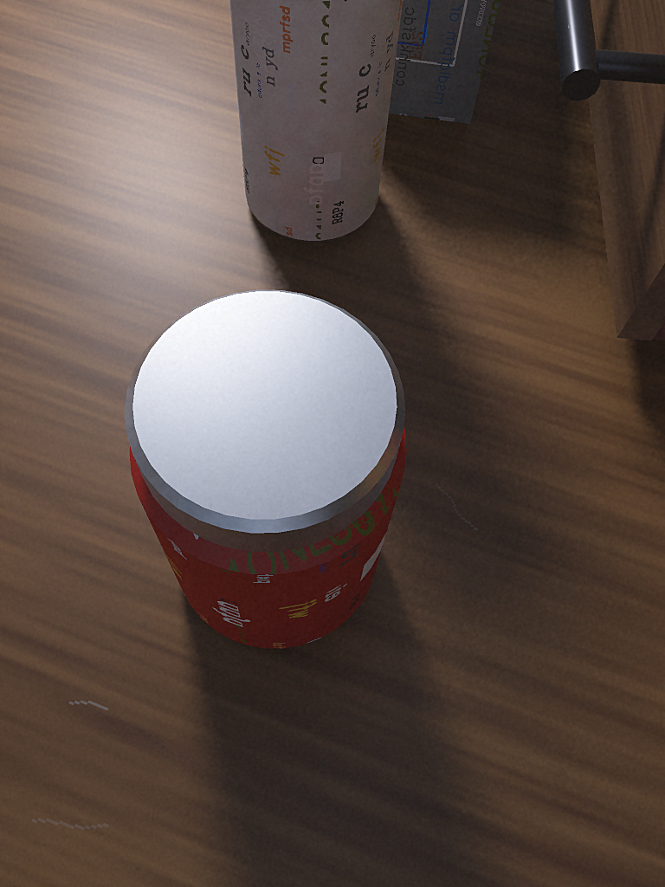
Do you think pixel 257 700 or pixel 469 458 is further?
pixel 469 458

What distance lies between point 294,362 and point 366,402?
0.057 ft

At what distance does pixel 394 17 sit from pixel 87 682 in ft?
0.707

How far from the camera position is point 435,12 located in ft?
0.960

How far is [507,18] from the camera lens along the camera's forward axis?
1.212 feet

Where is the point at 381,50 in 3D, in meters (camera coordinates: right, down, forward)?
(0.015, -0.119, 0.234)

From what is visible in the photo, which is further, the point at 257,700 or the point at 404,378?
the point at 404,378

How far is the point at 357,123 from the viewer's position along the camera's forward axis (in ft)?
0.828

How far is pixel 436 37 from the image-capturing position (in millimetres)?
301

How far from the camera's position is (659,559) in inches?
9.79

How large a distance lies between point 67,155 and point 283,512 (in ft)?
0.782

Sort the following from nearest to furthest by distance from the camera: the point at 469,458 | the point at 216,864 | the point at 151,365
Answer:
1. the point at 151,365
2. the point at 216,864
3. the point at 469,458

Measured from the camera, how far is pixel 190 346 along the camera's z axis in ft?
0.532

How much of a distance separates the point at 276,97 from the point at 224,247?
7.0 cm

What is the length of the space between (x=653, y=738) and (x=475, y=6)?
26.0cm

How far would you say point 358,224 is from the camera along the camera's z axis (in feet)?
0.981

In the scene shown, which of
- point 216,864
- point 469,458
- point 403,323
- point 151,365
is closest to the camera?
point 151,365

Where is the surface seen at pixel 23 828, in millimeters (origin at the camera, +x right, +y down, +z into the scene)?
(-83, 103, 207)

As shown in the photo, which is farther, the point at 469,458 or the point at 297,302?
the point at 469,458

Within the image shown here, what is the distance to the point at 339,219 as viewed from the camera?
0.289m

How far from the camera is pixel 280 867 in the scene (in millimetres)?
205

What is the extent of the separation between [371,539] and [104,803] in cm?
11.1

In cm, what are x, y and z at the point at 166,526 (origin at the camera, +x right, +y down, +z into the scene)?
(-3.5, 1.8, 16.4)
